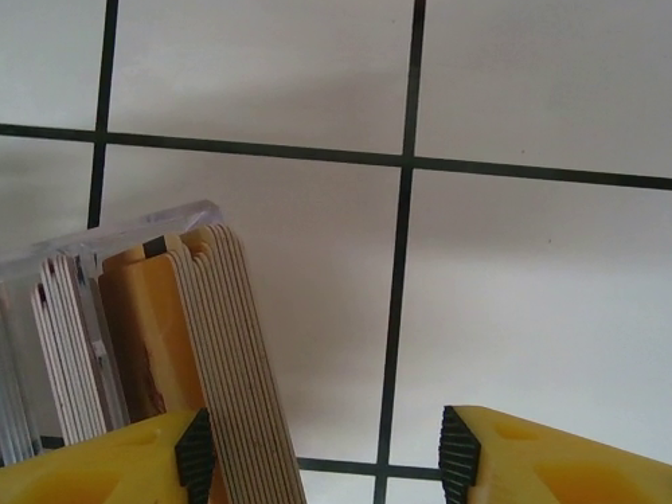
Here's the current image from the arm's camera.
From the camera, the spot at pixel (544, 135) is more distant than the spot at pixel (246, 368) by 7.7 cm.
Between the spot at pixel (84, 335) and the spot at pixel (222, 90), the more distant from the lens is the spot at pixel (222, 90).
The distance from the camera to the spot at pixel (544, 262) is 17.4 cm.
